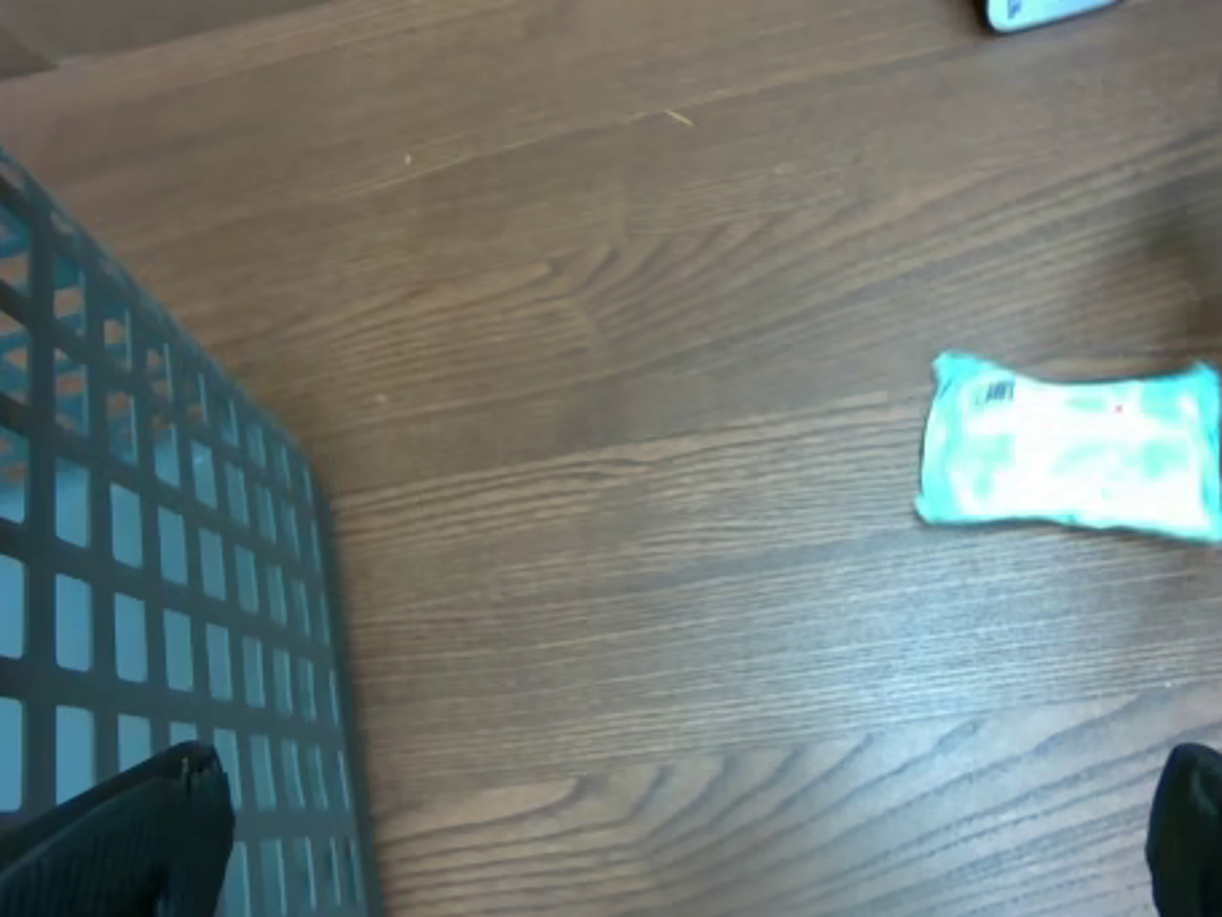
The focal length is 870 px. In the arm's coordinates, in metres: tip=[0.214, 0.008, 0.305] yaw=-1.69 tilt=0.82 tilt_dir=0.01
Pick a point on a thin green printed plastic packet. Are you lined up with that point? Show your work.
Thin green printed plastic packet: at (1081, 454)
Spot straight below the gripper: (769, 803)
Gap right in the image ≈ 0.152 m
Gap up in the image ≈ 0.155 m
Image right, in the arm's axes = (cos(yaw), sin(yaw)) = (cos(-1.69), sin(-1.69)) = (-0.119, -0.993)
Image up, in the arm's axes = (-sin(yaw), cos(yaw)) = (0.993, -0.119)
Move = gap right × image right + gap up × image up = 0.152 × (-0.119, -0.993) + 0.155 × (0.993, -0.119) = (0.136, -0.169) m
Target = tip + move = (0.214, 0.008) + (0.136, -0.169) = (0.350, -0.161) m
Distance to move = √(0.136² + (-0.169)²) = 0.217 m
Lined up (within 0.02 m)? 0.217 ≥ 0.02, so no
